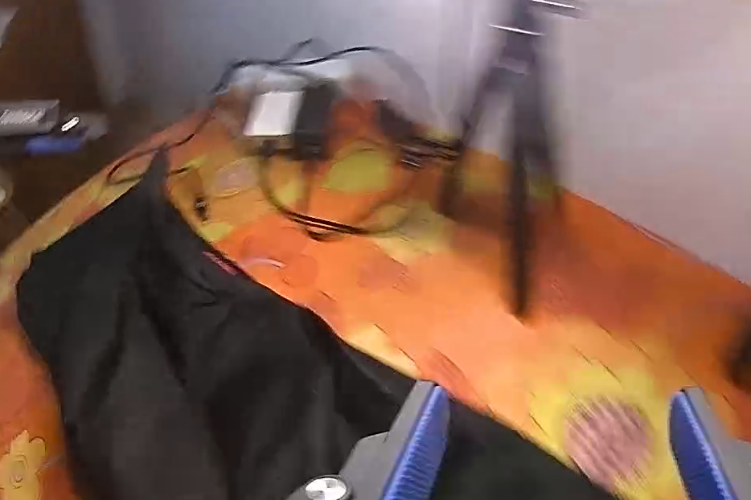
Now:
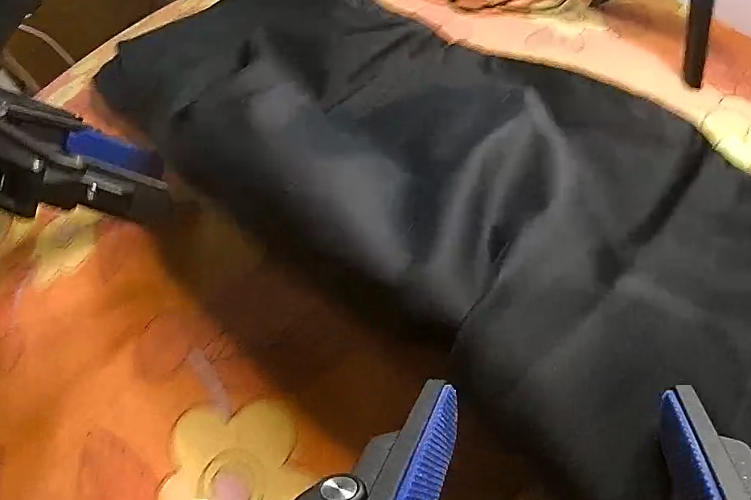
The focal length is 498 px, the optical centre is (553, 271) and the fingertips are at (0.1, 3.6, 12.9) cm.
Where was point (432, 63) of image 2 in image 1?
[259, 332]
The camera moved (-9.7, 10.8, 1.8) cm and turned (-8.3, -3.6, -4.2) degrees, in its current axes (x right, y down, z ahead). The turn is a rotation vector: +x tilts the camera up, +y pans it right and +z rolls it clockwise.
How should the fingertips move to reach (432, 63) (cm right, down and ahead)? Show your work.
In image 1: (259, 332)
Lens distortion: too large to triangulate
Depth ≈ 27.0 cm
Right of the camera ≈ -7.1 cm
Down from the camera ≈ -12.3 cm
From the fingertips = (right, down, depth) − fingertips = (-7.1, -12.3, 27.0) − (0.1, 3.6, 12.9) = (-7.2, -15.9, 14.1) cm
Would closing now pinch that exact spot? no
